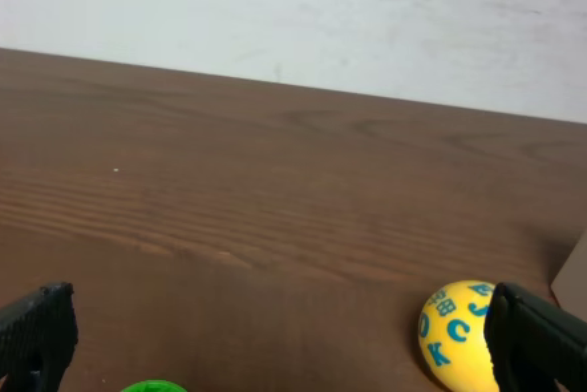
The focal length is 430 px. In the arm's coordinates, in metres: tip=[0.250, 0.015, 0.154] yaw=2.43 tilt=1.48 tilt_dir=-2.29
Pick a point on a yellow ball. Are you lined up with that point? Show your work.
Yellow ball: pixel (450, 331)
Spot straight below the gripper: below the image
Gap right in the image ≈ 0.107 m
Gap up in the image ≈ 0.083 m
Image right, in the arm's axes = (cos(yaw), sin(yaw)) = (cos(2.43), sin(2.43)) = (-0.757, 0.653)
Image up, in the arm's axes = (-sin(yaw), cos(yaw)) = (-0.653, -0.757)
Move = gap right × image right + gap up × image up = 0.107 × (-0.757, 0.653) + 0.083 × (-0.653, -0.757) = (-0.135, 0.007) m
Target = tip + move = (0.250, 0.015) + (-0.135, 0.007) = (0.115, 0.022) m
Length of the move = √((-0.135)² + 0.007²) = 0.135 m
Lined up (within 0.02 m)? 0.135 ≥ 0.02, so no
